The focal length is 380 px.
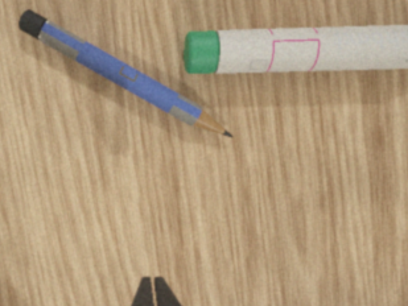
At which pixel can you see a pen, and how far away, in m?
(117, 72), 0.141 m

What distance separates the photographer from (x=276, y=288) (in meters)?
0.18

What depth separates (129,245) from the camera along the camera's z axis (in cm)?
16.2

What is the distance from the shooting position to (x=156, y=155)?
0.518 ft

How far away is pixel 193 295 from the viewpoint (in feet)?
0.56

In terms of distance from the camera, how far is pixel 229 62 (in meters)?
0.14

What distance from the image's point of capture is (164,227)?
164mm

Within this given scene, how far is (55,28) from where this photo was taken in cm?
13.5

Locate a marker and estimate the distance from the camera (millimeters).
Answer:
[318,49], 147 millimeters
